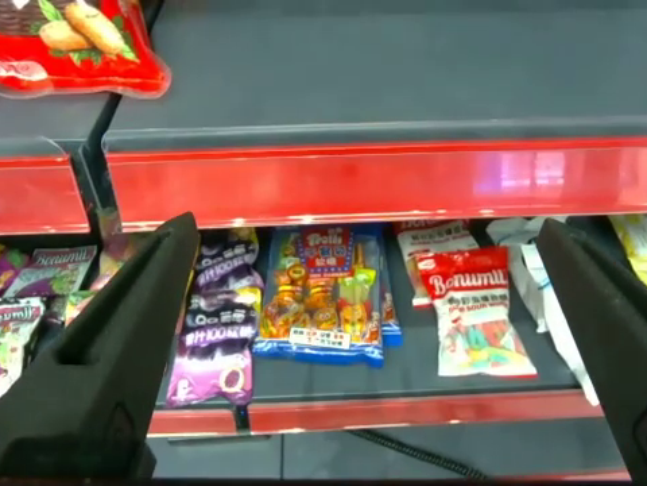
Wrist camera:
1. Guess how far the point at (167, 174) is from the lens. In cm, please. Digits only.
20.9
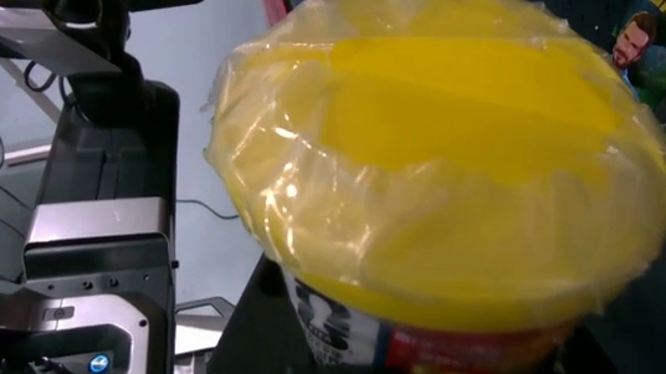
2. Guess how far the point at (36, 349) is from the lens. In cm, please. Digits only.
40.7
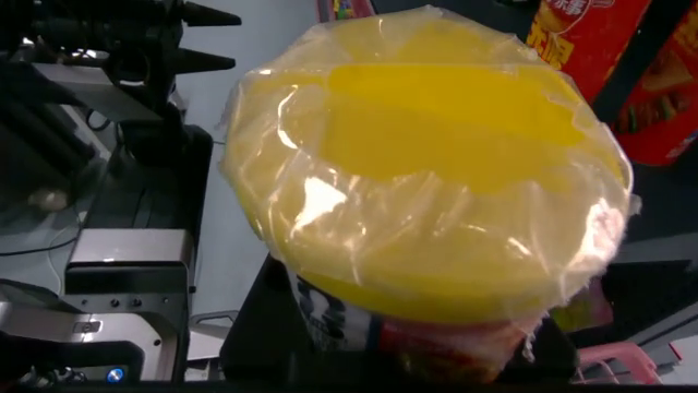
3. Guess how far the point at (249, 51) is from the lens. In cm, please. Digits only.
202.0
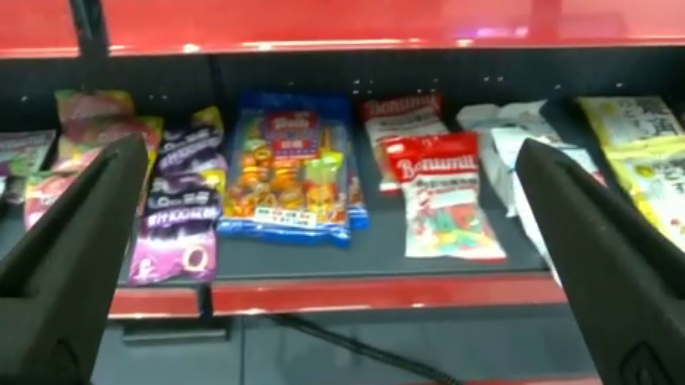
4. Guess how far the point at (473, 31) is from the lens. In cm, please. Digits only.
25.3
